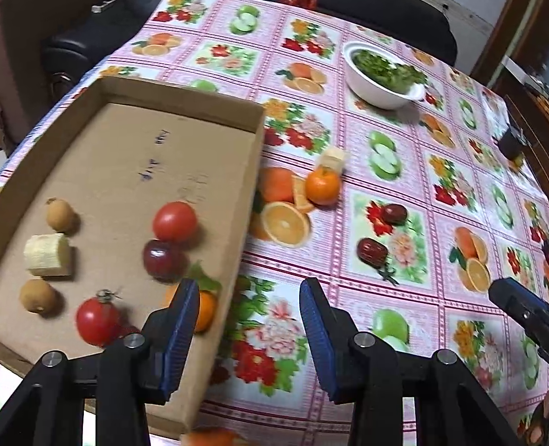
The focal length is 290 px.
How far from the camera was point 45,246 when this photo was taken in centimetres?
15.9

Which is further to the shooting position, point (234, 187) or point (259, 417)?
point (234, 187)

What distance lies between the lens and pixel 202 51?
0.389m

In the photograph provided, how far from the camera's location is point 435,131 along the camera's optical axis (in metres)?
0.422

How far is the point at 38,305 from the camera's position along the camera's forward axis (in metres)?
0.145

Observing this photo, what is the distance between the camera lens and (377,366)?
0.224 ft

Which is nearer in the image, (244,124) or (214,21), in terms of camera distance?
(244,124)

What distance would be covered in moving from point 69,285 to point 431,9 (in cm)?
184.4

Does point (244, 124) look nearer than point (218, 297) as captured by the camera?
No

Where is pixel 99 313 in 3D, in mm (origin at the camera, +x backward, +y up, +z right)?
(-148, -58, -107)

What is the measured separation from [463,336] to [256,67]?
0.448 meters

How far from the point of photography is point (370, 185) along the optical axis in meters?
0.315

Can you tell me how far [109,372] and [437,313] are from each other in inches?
11.13

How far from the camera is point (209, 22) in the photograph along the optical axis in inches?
16.36

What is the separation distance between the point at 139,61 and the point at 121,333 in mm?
380

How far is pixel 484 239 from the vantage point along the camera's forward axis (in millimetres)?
317

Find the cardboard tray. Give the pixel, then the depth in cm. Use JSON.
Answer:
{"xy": [248, 195], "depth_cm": 23.0}

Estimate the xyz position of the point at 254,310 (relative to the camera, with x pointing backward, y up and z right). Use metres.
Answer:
(-0.213, -0.067, -0.014)
